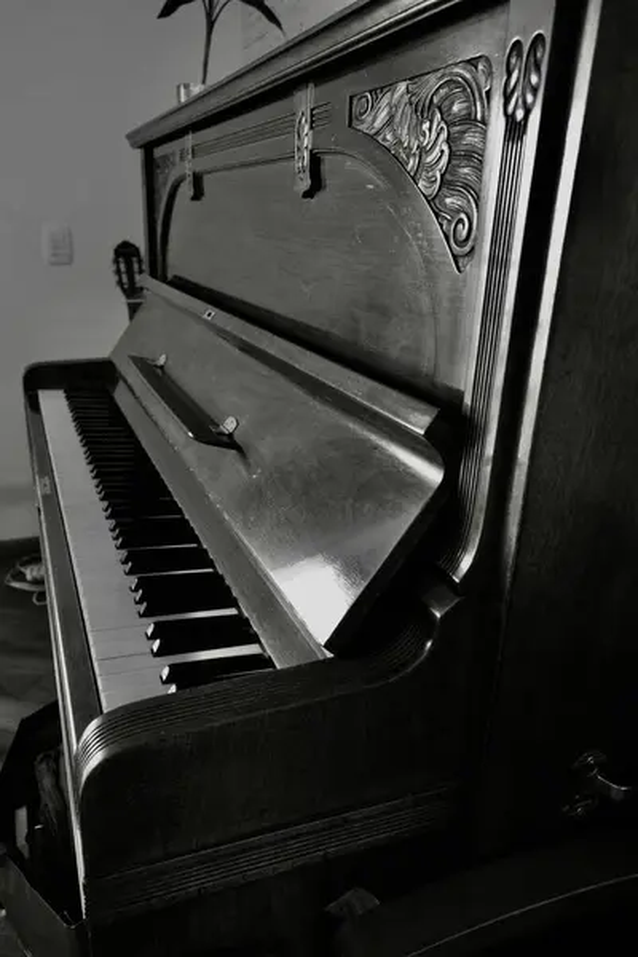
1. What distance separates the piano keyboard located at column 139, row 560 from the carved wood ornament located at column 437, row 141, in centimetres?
I get 73.7 centimetres.
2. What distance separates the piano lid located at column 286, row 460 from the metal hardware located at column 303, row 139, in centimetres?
I get 42.3 centimetres.
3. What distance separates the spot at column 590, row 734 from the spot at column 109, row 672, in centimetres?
I get 57.5 centimetres.
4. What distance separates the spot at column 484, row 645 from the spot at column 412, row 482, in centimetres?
I get 19.3 centimetres.
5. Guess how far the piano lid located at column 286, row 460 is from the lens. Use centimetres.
It's about 141.3 centimetres away.
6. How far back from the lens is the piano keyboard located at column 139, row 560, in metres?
Somewhere near 1.563 metres.
